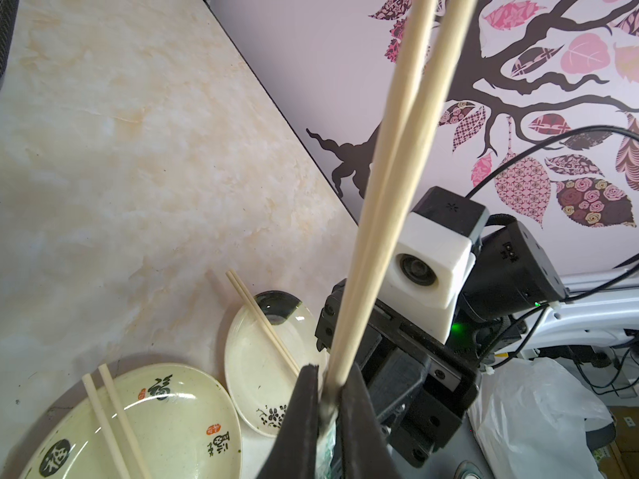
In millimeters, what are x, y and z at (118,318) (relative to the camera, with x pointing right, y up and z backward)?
(-180, -66, -247)

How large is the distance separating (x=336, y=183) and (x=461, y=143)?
0.305 m

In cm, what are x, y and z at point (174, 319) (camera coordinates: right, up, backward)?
(-14.8, -7.6, -28.0)

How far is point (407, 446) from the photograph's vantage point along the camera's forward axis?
0.167 m

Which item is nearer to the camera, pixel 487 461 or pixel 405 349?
pixel 405 349

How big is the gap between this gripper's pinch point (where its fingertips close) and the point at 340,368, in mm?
23

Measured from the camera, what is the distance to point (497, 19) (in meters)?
0.451

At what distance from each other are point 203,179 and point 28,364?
0.243 meters

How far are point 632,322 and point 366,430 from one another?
0.362 meters

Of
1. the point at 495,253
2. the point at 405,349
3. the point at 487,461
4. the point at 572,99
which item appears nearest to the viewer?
the point at 405,349

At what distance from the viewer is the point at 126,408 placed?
8.82 inches

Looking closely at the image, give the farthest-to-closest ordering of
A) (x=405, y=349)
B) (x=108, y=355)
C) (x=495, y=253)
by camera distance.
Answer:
1. (x=108, y=355)
2. (x=495, y=253)
3. (x=405, y=349)

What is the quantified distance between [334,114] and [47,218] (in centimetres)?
55.0

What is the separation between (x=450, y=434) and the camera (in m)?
0.155

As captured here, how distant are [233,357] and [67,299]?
15.4 centimetres

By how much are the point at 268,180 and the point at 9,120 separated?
0.301 meters

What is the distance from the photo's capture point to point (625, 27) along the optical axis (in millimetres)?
396

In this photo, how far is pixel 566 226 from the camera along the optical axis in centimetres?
54.5

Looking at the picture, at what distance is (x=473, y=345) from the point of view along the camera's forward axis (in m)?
0.236

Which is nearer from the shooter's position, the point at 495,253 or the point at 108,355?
the point at 495,253

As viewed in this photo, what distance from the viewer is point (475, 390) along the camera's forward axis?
0.495 feet

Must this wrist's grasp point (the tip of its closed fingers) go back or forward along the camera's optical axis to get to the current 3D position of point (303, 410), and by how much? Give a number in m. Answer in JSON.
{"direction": "back", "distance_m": 0.024}

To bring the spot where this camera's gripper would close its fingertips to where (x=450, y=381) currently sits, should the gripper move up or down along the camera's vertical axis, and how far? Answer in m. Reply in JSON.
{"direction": "down", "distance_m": 0.030}

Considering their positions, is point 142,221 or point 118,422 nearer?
point 118,422

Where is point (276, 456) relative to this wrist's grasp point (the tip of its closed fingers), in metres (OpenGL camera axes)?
(-0.012, 0.002, 0.036)

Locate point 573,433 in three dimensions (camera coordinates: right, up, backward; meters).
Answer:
(0.524, -0.374, -0.555)

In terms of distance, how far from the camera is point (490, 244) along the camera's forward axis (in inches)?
7.75
